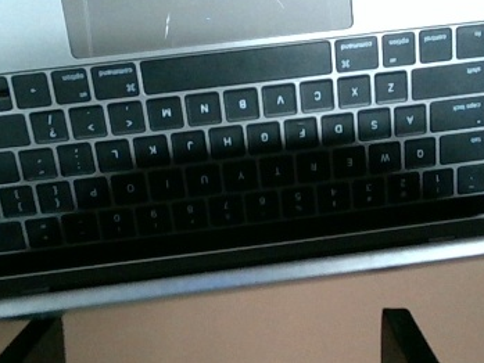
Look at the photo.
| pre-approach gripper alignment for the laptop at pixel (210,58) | Left 0.014 metres; up 0.083 metres |
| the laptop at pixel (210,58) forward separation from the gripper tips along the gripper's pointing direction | 0.103 metres |
